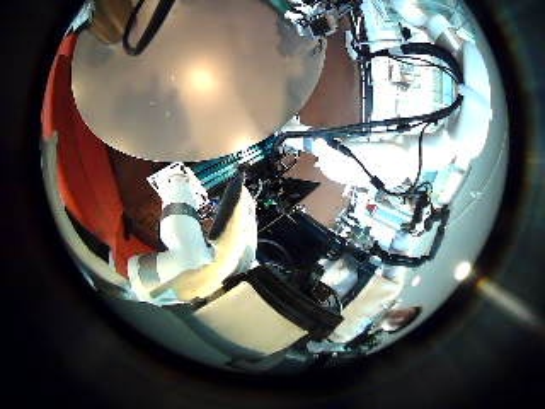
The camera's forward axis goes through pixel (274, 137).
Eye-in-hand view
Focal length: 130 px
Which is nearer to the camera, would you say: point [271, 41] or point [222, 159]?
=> point [271, 41]
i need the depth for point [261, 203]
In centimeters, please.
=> 44.5
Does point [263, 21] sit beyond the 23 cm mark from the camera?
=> Yes.
